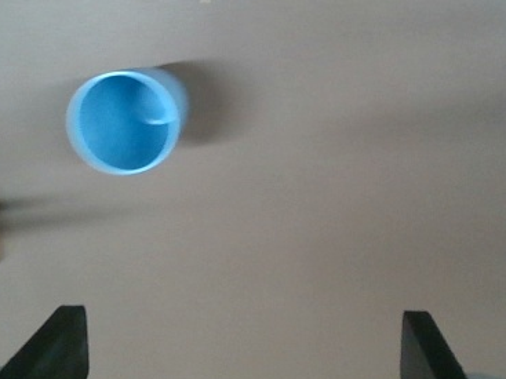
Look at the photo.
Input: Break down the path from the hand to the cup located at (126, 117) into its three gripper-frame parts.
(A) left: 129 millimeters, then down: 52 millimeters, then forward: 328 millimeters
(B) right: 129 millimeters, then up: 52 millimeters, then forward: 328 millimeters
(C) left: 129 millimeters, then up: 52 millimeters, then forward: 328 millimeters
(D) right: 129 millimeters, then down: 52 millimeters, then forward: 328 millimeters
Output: (C) left: 129 millimeters, then up: 52 millimeters, then forward: 328 millimeters
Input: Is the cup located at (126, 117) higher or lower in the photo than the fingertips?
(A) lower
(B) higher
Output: (B) higher
